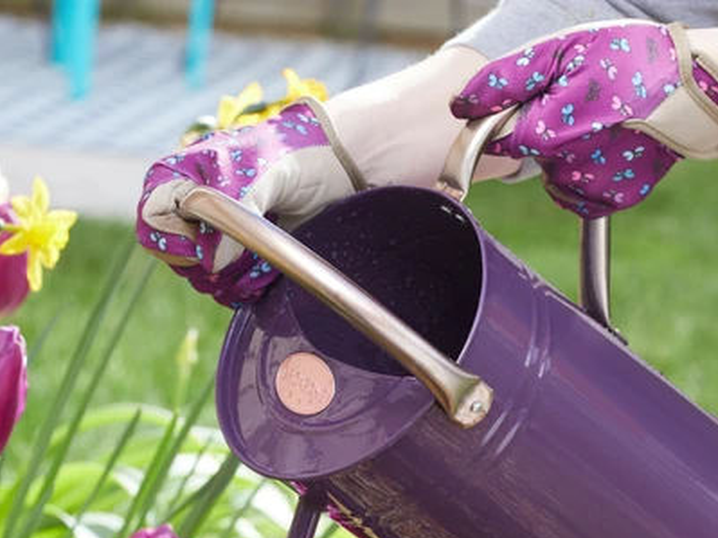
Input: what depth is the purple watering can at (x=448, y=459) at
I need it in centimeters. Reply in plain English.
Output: The z-distance from the camera to the purple watering can at (x=448, y=459) is 127.4 cm.
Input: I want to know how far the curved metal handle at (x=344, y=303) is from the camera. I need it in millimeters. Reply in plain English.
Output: The camera is separated from the curved metal handle at (x=344, y=303) by 1181 mm.
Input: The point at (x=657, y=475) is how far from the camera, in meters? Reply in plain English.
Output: In camera coordinates, the point at (x=657, y=475) has a depth of 1.322 m.
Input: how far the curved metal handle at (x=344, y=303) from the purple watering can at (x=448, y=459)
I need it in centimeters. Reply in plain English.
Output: Going straight from the curved metal handle at (x=344, y=303) to the purple watering can at (x=448, y=459) covers 13.1 cm.
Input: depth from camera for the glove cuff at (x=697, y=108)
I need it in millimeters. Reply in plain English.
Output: The glove cuff at (x=697, y=108) appears at a camera distance of 1347 mm.
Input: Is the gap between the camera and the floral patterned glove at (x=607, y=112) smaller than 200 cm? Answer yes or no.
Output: Yes
